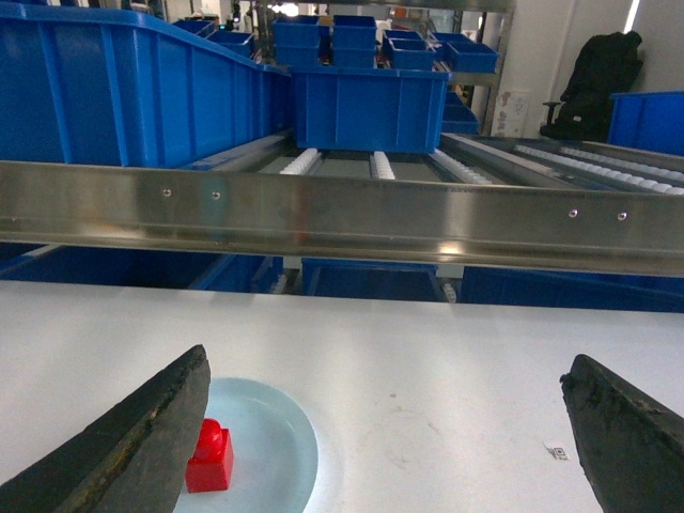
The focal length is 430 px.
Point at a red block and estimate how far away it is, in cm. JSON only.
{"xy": [210, 459], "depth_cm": 31.6}
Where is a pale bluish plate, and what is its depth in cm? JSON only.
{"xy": [274, 444], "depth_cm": 37.6}
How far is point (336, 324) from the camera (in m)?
0.540
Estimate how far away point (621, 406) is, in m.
0.080
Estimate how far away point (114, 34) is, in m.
0.433
